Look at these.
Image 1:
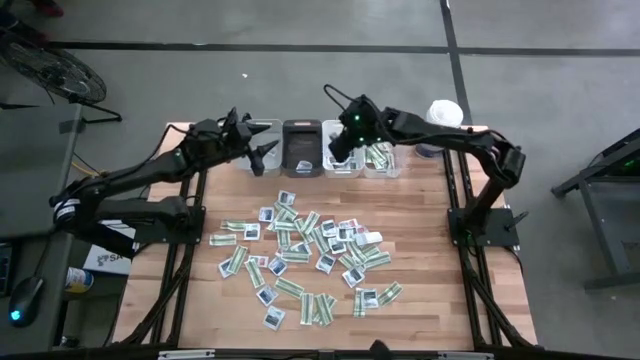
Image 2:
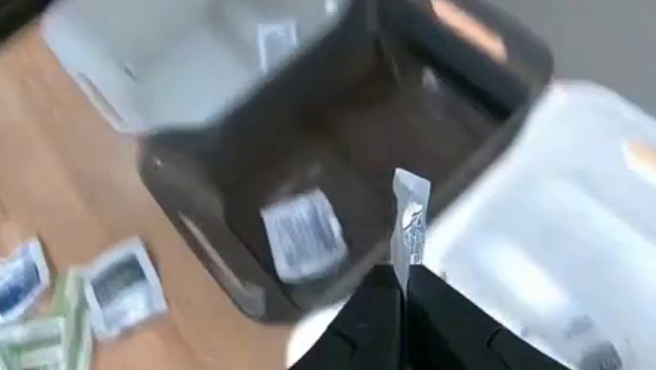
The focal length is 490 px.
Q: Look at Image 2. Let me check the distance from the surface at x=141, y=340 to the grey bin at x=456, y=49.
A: About 10.5 inches
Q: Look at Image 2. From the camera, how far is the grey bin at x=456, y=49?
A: About 11.7 inches
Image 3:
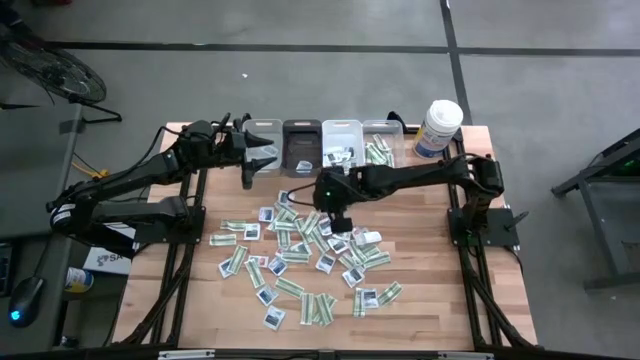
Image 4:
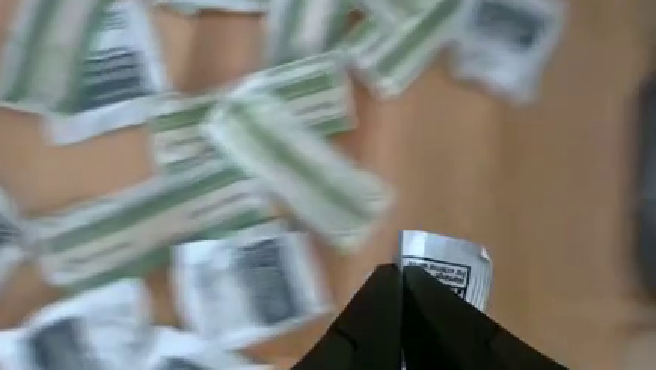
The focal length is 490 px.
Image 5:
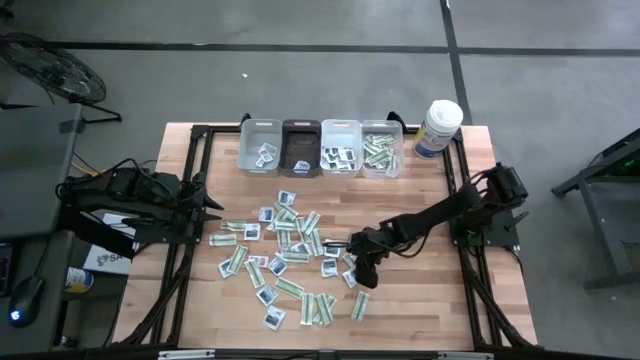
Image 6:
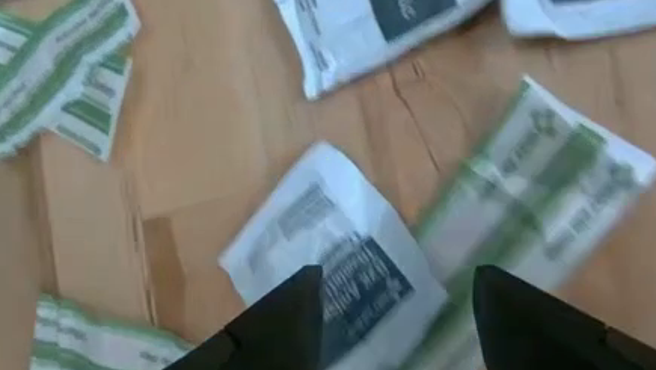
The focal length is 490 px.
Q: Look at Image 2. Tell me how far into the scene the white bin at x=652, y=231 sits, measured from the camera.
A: About 9.7 inches
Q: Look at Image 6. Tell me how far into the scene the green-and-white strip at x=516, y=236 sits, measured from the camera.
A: About 4.3 inches
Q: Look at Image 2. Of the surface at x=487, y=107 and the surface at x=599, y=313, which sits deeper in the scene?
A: The surface at x=487, y=107
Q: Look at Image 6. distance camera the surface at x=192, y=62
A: About 6.1 inches
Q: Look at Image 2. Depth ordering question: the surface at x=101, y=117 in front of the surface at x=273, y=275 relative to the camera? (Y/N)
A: N
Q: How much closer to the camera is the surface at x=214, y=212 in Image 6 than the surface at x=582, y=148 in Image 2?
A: 3.8 inches
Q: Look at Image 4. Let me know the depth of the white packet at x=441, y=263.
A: About 4.1 inches
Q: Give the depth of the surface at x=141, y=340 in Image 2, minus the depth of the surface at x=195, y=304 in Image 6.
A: 6.4 inches
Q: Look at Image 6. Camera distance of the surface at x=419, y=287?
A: About 4.6 inches
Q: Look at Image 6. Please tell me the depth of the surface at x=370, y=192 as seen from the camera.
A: About 4.9 inches
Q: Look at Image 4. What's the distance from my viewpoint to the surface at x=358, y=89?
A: About 8.8 inches
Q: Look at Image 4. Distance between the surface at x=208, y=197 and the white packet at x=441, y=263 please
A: About 5.0 inches
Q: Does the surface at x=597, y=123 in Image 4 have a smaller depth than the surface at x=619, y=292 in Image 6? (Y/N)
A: N
